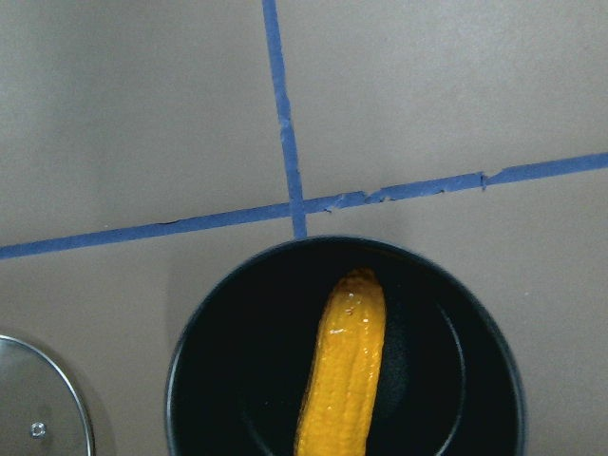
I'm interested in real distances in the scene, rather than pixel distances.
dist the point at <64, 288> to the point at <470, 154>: 12 inches
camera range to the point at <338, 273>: 12 inches
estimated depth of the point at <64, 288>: 13 inches
